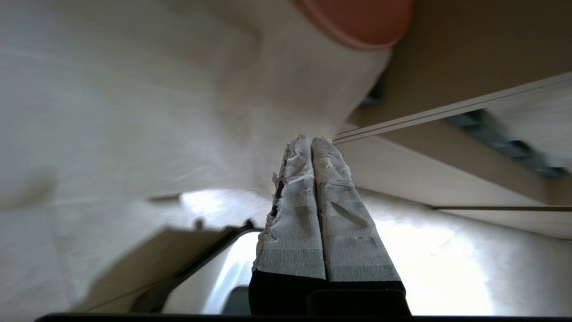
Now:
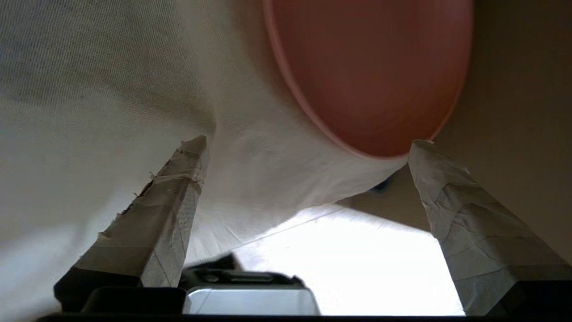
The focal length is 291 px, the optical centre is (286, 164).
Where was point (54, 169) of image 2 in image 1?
[179, 54]
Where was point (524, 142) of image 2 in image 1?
[462, 32]
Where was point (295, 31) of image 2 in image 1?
out of view
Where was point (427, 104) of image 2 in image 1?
[393, 25]
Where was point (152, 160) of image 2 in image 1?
[227, 56]
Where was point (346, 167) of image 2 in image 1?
[346, 65]
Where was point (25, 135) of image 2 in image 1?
[170, 29]
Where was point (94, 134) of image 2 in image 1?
[200, 32]
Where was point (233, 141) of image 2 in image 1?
[273, 38]
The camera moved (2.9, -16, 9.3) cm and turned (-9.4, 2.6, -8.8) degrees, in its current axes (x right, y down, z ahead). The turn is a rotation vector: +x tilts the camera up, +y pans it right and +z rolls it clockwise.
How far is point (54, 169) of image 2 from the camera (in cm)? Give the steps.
Same point in image 1: (179, 54)
Lens distortion: small
With the camera's turn undone = (179, 54) rotated by (9.4, -2.6, 8.8) degrees = (178, -26)
Parallax in y = -26 - 169 = -195 px
Pixels from centre = -26 - 164 = -190 px
Depth = (focal length * move down - pixels from centre * move ahead) / parallax = (291 * (-16) - (-190) * 9.3) / (-195) = (-4656 - (-1767)) / (-195) = -2889 / (-195) = 14.8 cm
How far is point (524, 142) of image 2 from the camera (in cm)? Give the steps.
Same point in image 1: (462, 32)
Lens distortion: small
With the camera's turn undone = (462, 32) rotated by (9.4, -2.6, 8.8) degrees = (481, 5)
Parallax in y = 5 - 142 = -137 px
Pixels from centre = 5 - 164 = -159 px
Depth = (focal length * move down - pixels from centre * move ahead) / parallax = (291 * (-16) - (-159) * 9.3) / (-137) = (-4656 - (-1478.7)) / (-137) = -3177.3 / (-137) = 23.2 cm
